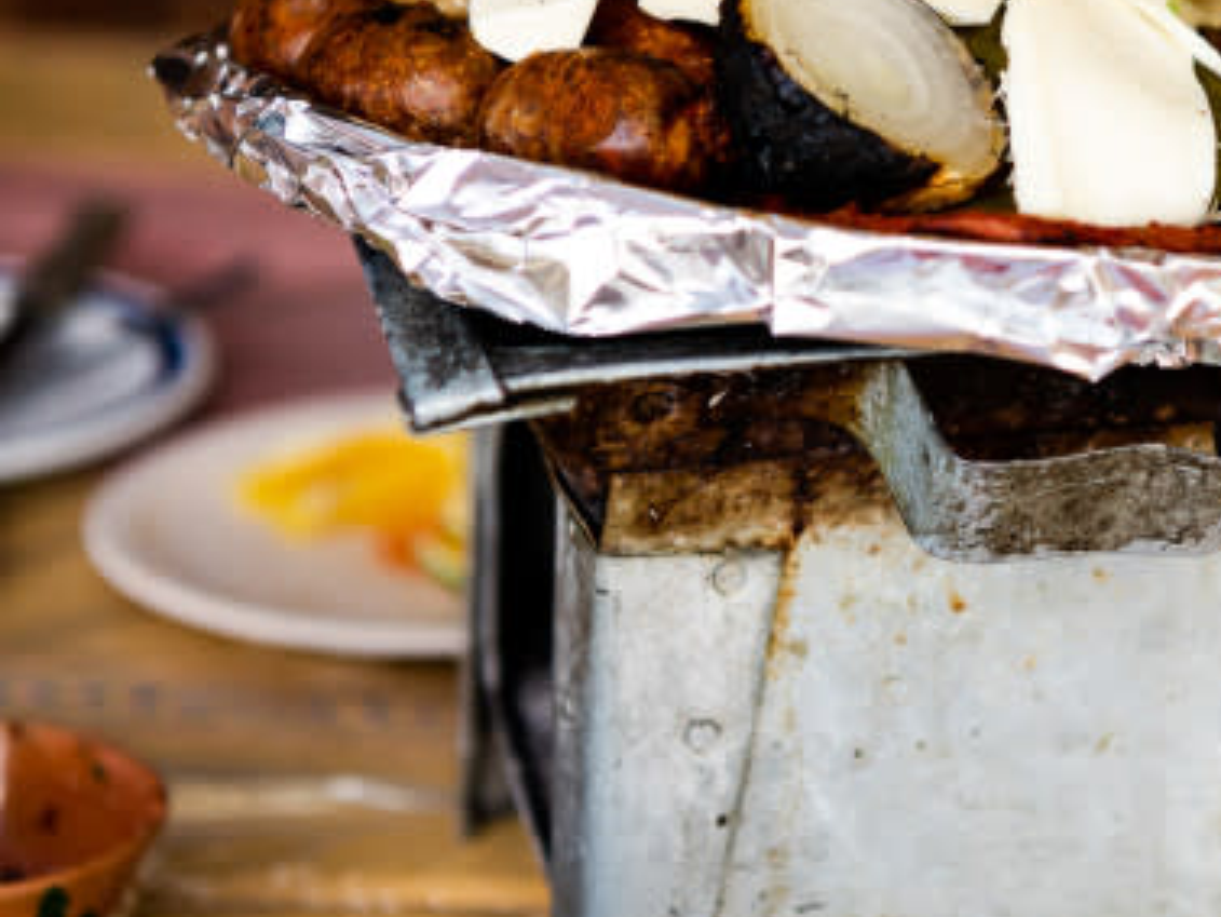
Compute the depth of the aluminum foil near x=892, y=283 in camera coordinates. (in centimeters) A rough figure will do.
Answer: 67 centimetres
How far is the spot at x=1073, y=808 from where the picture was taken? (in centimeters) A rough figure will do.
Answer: 78 centimetres
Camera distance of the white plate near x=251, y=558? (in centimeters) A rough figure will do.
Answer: 98 centimetres
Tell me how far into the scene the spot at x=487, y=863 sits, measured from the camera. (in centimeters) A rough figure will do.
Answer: 85 centimetres
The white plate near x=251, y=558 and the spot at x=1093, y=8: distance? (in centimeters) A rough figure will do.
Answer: 34 centimetres
